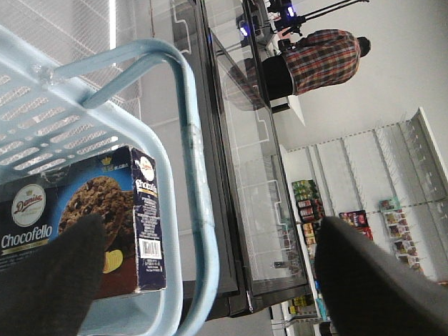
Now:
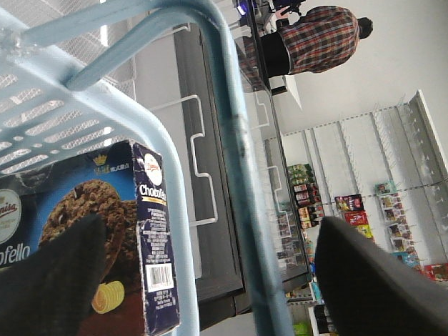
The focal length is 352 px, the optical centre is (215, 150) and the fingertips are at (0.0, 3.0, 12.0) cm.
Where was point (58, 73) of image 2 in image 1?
[77, 96]
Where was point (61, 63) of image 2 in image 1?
[79, 89]
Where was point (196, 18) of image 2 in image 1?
[168, 61]
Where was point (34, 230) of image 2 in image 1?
[55, 214]
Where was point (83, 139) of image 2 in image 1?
[94, 146]
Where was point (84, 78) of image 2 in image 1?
[96, 99]
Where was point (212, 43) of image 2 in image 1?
[179, 78]
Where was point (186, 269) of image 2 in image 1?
[172, 248]
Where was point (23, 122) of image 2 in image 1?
[48, 132]
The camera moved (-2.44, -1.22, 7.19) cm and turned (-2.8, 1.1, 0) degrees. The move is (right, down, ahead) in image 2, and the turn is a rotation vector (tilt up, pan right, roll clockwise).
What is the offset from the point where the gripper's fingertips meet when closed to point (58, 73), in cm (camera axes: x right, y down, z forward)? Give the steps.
In image 1: (77, 96)
Lens distortion: small
With the camera's turn undone = (77, 96) rotated by (2.8, -1.1, 0) degrees = (68, 78)
Disparity in x = 68 - 58 = 10 px
Pixels from centre = 68 - 215 = -147 px
Depth = (focal length × move right - pixels from centre × move ahead) / disparity = (352 × (-2.44) - (-147) × 7.19) / 10 = (-858.88 - (-1056.93)) / 10 = 198.05 / 10 = 19.8 cm
Right of the camera ≈ -8.7 cm
Down from the camera ≈ -4.2 cm
From the fingertips = (right, down, depth) - fingertips = (-8.7, -4.2, 19.8) - (0.0, 3.0, 12.0) = (-8.7, -7.2, 7.8) cm
Would closing now pinch that exact spot? no
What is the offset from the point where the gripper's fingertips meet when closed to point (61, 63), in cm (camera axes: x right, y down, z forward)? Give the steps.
In image 1: (79, 89)
Lens distortion: small, but the point shifts too little to triangulate reliably
Depth ≈ 19.9 cm
Right of the camera = (x - centre x) × depth / focal length = (61 - 215) × 19.9 / 352 = -8.7 cm
Down from the camera = (y - centre y) × depth / focal length = (63 - 150) × 19.9 / 352 = -4.9 cm
From the fingertips = (right, down, depth) - fingertips = (-8.7, -4.9, 19.9) - (0.0, 3.0, 12.0) = (-8.7, -7.9, 7.9) cm
Would closing now pinch that exact spot? no
